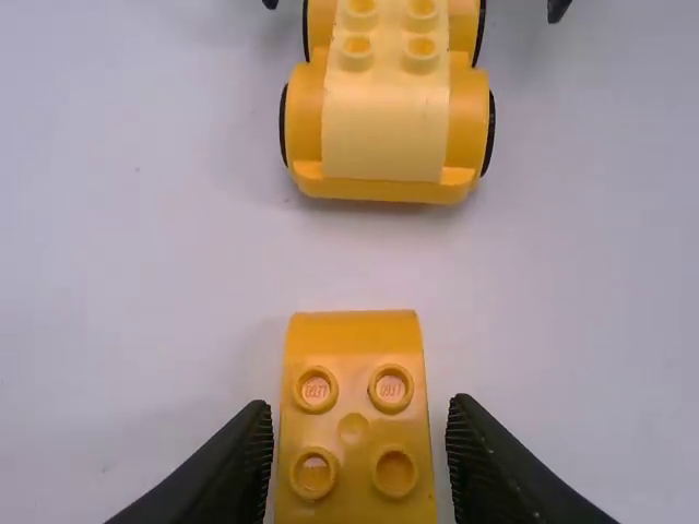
Point 164,400 is how far from the camera in cm?

That's 11.2 centimeters.

Depth reading at the orange-yellow curved four-stud block at 355,427 in cm?

It's roughly 8.7 centimeters from the lens.

i need the depth for point 505,176
(in cm)

14.2 centimeters, roughly.

